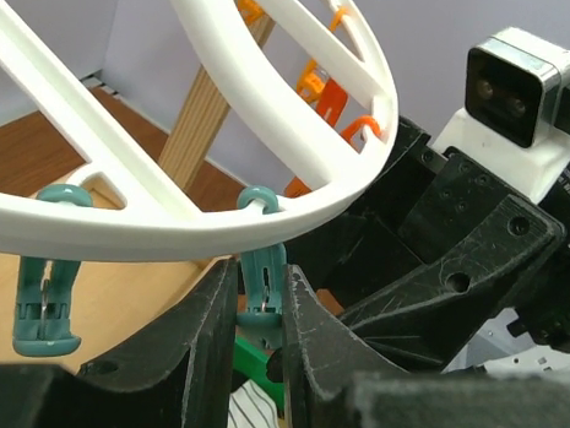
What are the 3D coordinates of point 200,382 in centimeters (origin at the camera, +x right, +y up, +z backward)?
(-1.3, -2.6, -7.4)

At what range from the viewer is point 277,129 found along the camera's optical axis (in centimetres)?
17.3

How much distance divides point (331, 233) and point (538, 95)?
0.351ft

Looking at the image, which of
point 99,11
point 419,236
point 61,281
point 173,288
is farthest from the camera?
point 99,11

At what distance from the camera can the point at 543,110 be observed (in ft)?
0.63

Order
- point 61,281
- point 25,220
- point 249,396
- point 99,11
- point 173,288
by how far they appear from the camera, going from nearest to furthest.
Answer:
point 25,220 → point 61,281 → point 249,396 → point 173,288 → point 99,11

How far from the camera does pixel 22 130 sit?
71.4 cm

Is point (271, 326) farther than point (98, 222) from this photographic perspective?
Yes

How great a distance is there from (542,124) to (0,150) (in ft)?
2.30

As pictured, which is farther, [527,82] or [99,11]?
[99,11]

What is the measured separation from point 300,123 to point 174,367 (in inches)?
4.58

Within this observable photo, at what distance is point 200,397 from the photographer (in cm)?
7.5

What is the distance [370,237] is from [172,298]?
435 mm

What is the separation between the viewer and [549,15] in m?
0.58

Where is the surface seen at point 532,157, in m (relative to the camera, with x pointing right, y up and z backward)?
(0.109, 0.025, -0.207)

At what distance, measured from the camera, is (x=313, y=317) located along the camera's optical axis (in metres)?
0.10

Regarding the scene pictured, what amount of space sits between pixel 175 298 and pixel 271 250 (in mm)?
493

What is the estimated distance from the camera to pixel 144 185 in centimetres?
13.4

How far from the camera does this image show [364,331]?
0.18 m

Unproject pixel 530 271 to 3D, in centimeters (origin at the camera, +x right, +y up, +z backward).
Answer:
(9.6, -2.3, -18.7)

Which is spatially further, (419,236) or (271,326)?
(419,236)

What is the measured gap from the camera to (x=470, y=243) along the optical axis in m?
0.19

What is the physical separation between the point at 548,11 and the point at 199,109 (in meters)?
0.45
